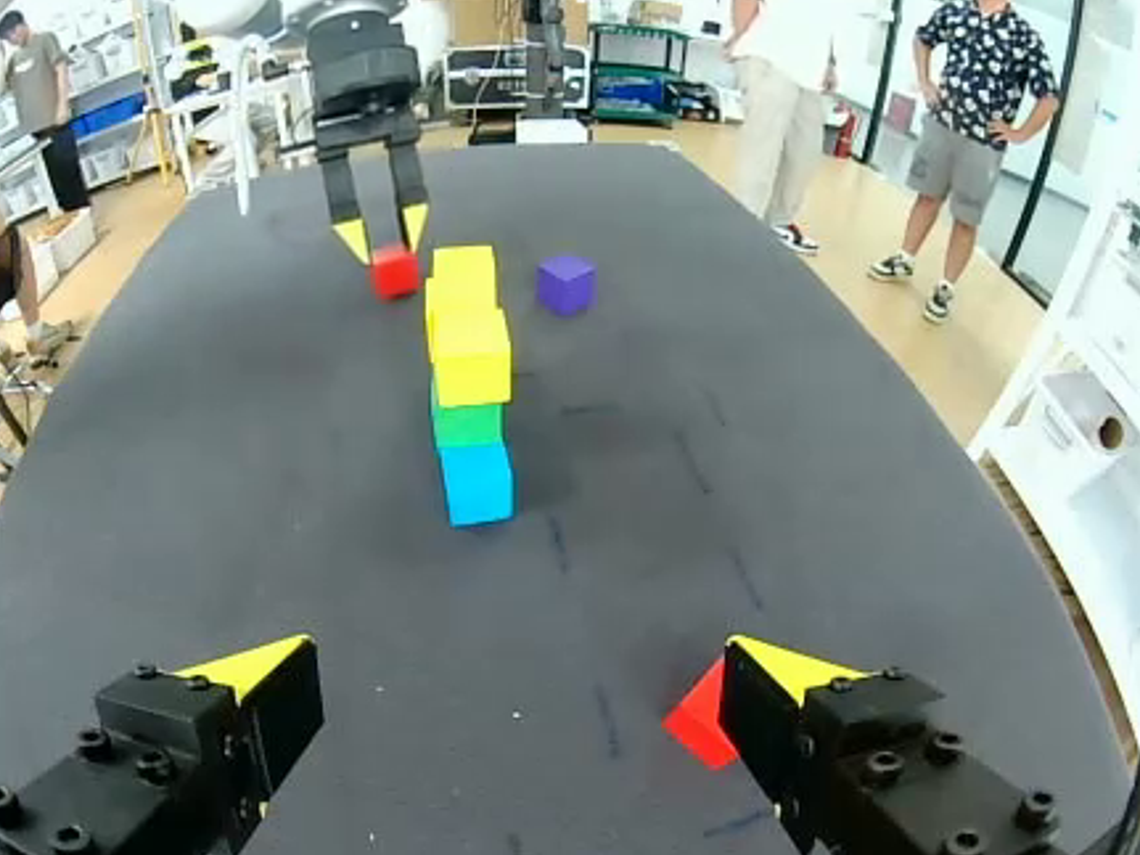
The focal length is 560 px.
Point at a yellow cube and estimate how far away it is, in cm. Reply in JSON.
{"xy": [474, 348], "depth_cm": 21.7}
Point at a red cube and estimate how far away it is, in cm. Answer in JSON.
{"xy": [392, 263], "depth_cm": 39.0}
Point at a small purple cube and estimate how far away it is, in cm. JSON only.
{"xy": [562, 276], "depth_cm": 37.6}
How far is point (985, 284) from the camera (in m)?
2.082
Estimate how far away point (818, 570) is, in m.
0.247
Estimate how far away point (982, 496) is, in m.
0.275
